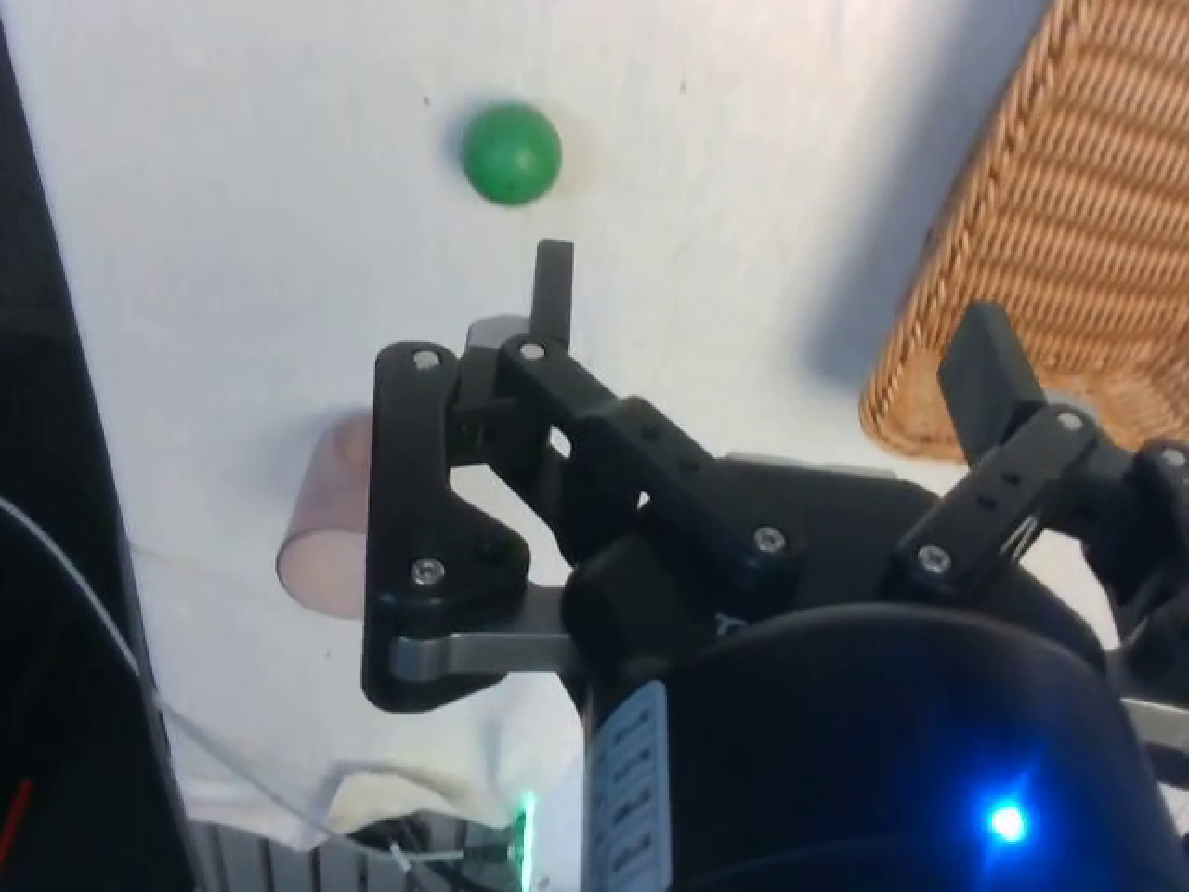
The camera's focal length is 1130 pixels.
teleop here, will the ball at column 511, row 153 fit between the pads at 0.11 metres open?
yes
How far does the cup at column 329, row 519 lie from the point of view of this shot? Give it in metres. Reply in plain English.
About 0.553 metres.
What distance is there between the cup at column 329, row 519 and the ball at column 511, row 153? Give it in metres. Reply in plain English.
I get 0.199 metres.
